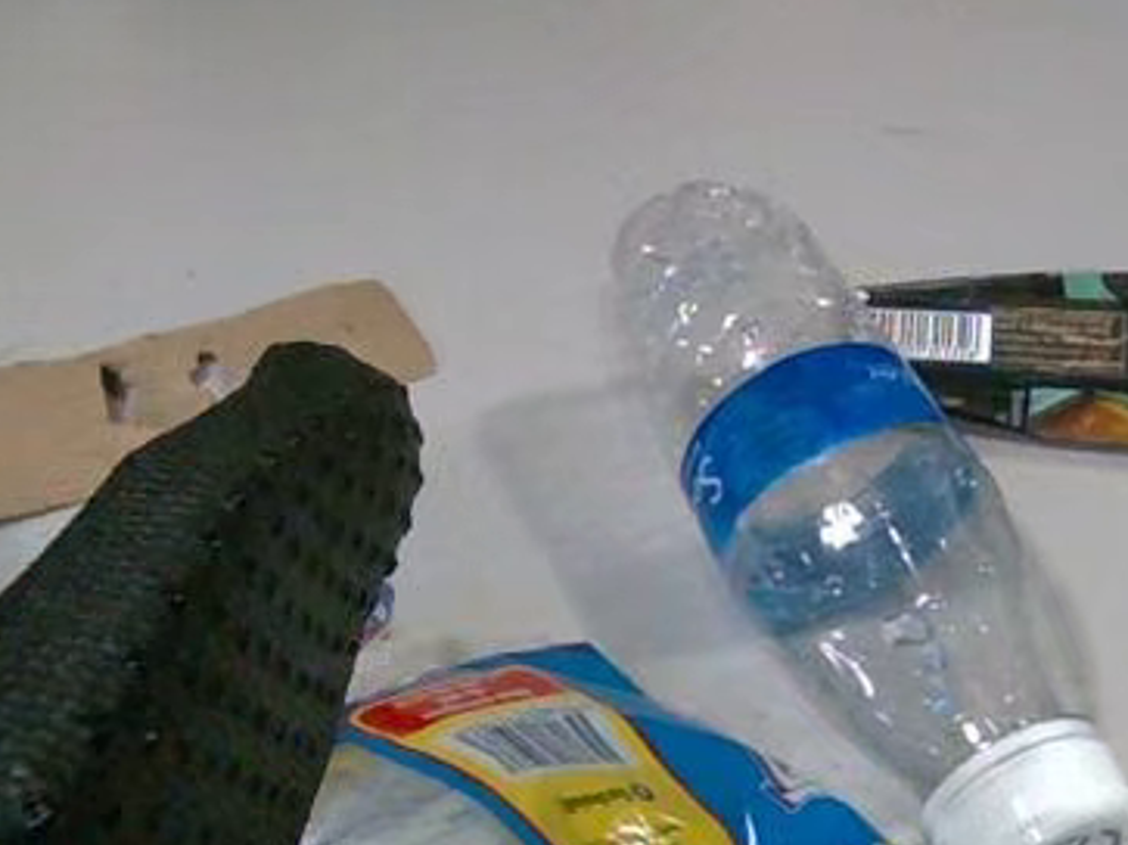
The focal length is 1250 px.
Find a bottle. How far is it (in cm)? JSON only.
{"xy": [856, 526], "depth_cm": 20.1}
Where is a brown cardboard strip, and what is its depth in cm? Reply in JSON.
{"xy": [20, 439], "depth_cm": 28.2}
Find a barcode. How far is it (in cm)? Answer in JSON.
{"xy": [532, 737], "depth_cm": 17.2}
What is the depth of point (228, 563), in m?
0.069
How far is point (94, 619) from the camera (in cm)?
6.2
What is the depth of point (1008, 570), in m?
0.199
